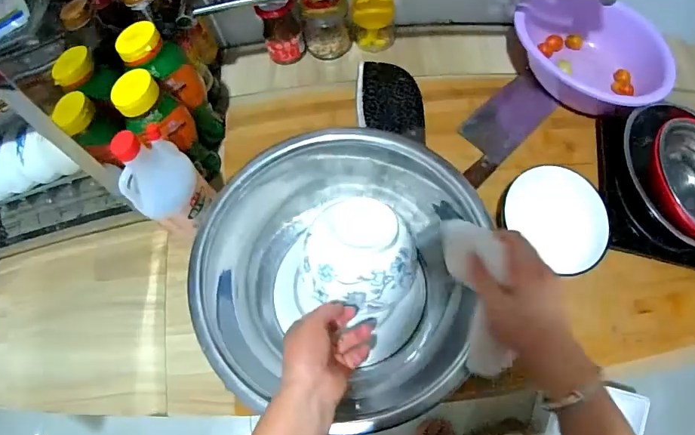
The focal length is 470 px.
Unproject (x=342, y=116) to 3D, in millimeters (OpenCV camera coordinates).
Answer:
(-7, -146, 659)

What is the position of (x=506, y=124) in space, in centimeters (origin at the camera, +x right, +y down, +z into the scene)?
(22.7, -14.1, 64.0)

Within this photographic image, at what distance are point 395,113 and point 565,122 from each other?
0.261m

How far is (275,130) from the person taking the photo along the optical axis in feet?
2.194

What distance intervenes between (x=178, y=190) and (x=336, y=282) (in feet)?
0.729

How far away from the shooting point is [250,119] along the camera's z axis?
701 millimetres

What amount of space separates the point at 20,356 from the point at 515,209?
2.382 feet

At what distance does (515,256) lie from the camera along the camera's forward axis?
0.347 meters

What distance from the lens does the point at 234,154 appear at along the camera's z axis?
26.29 inches

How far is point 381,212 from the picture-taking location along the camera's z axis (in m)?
0.501

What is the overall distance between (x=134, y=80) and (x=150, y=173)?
0.362ft

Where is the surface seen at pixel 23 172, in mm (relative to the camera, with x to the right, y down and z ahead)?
(-448, -81, 528)

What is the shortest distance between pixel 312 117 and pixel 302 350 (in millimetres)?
387

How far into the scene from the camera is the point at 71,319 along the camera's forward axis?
574mm

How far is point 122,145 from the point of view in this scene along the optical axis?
449 millimetres

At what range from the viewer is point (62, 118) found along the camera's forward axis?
467 millimetres

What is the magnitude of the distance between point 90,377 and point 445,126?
614 mm

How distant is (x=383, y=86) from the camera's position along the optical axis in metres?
0.684
